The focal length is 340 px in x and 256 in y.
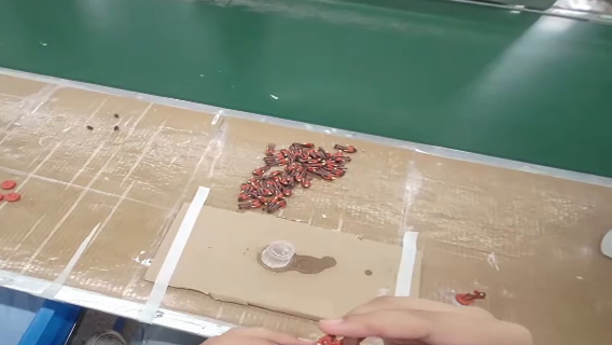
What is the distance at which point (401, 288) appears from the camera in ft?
1.289

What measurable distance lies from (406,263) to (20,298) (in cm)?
62.3

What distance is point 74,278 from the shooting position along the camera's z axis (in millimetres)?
308

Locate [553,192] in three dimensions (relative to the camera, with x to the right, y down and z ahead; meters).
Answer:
(0.336, 0.049, 0.582)

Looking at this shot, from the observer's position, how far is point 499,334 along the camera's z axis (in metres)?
0.158

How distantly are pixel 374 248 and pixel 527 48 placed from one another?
2.509 feet

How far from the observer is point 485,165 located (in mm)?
591

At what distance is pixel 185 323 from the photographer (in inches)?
11.74

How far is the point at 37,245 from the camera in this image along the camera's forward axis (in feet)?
1.070

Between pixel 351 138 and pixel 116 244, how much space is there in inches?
15.52

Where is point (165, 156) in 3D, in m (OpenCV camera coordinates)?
(-0.195, -0.035, 0.471)

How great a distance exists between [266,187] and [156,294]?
23.2cm

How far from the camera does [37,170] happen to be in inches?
16.12

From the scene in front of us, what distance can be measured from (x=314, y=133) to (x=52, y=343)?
61.1cm

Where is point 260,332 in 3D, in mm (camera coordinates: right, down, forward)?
(-22, 117, 169)

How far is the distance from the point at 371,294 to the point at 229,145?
32.7cm

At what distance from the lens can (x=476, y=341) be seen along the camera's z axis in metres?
0.154

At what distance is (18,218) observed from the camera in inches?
13.67
